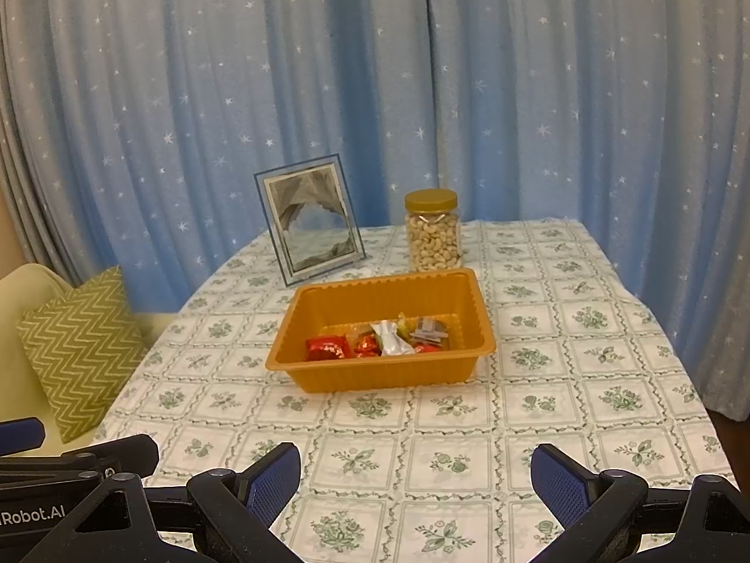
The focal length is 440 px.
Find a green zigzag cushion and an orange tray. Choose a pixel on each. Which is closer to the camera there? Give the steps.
Green zigzag cushion: pixel (83, 345), depth ≈ 93.7 cm
Orange tray: pixel (447, 295), depth ≈ 65.2 cm
Comparison: 65.2 < 93.7
Answer: orange tray
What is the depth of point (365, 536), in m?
0.371
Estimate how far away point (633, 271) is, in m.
1.106
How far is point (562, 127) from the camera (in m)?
0.860
